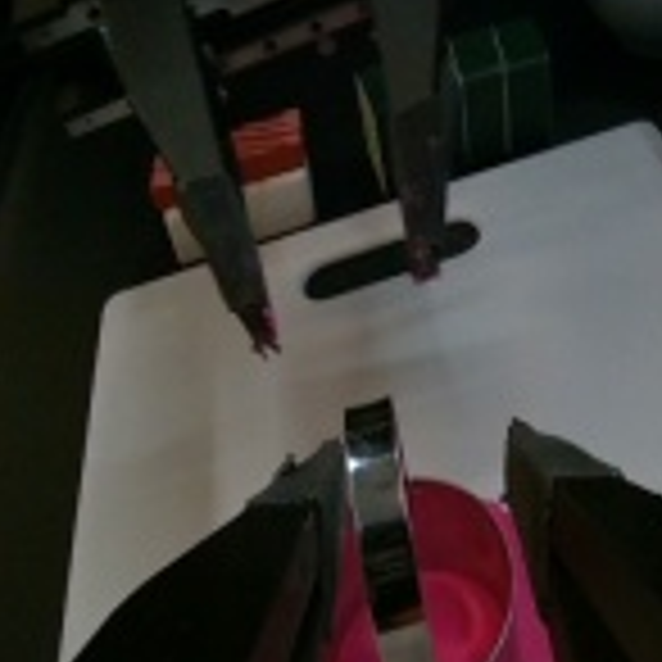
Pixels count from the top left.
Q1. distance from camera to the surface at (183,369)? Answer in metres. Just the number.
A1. 0.325

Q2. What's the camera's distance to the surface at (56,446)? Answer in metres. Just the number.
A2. 0.314

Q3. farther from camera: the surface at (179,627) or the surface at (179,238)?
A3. surface at (179,238)

